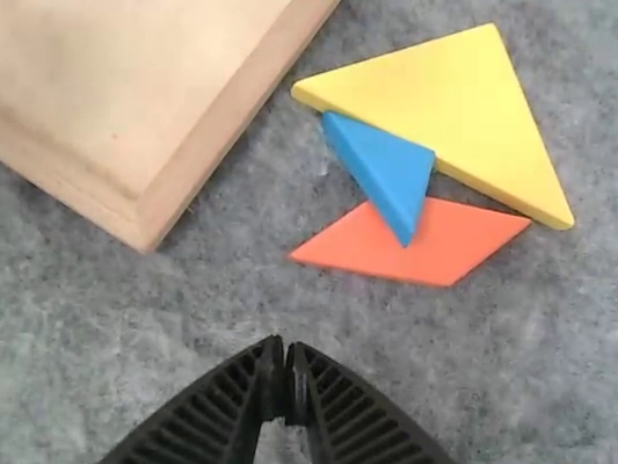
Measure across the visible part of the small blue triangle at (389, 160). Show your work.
Physical span ~ 2.1 cm
Edge pixels: (358, 184), (414, 142)
Apparent span = sqrt((414 - 358)**2 + (184 - 142)**2) = 70 px
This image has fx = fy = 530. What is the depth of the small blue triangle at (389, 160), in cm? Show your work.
Depth = focal length * physical span / apparent span = 530 * 2.1 / 70 = 15.9 cm
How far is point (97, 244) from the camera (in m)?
0.144
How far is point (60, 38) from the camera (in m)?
0.146
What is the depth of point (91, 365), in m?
0.141
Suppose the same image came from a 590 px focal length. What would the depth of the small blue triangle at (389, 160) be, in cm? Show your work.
Depth = focal length * physical span / apparent span = 590 * 2.1 / 70 = 17.7 cm
